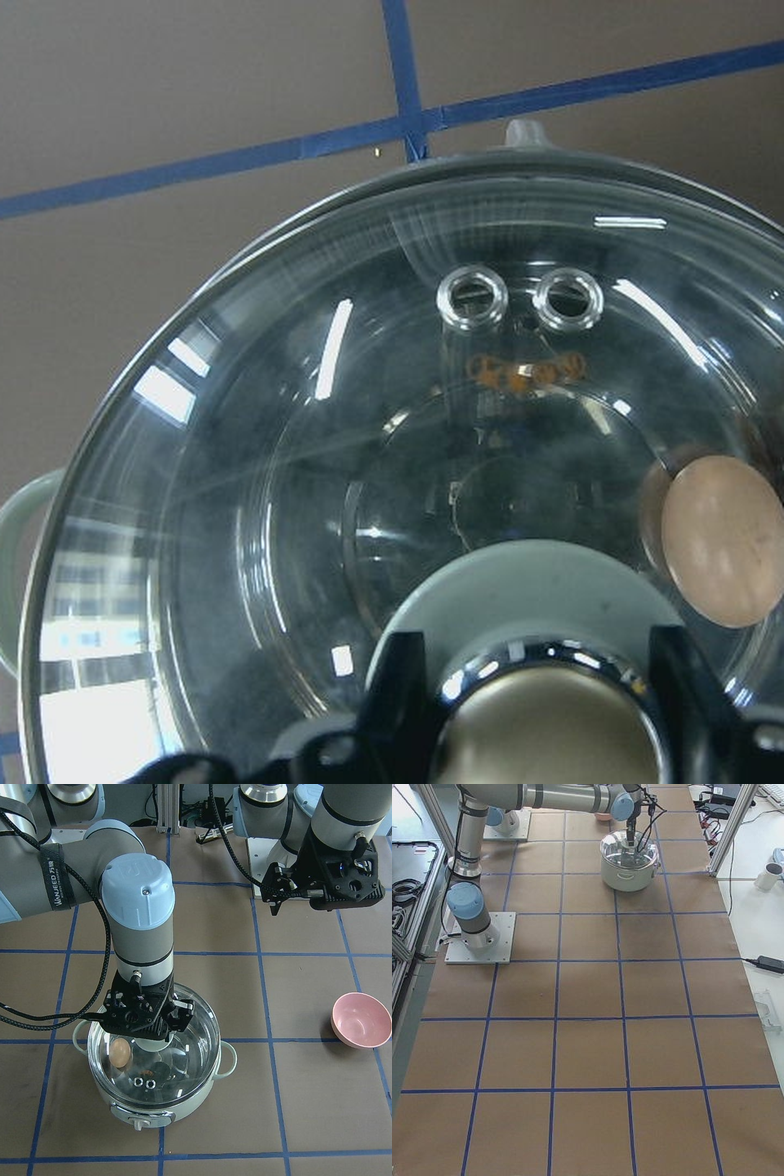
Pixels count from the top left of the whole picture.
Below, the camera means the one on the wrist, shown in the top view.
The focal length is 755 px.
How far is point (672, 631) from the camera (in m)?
0.15
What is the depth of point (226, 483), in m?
0.23
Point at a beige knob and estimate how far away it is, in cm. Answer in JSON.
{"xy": [542, 725], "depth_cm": 12.9}
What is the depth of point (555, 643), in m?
0.14
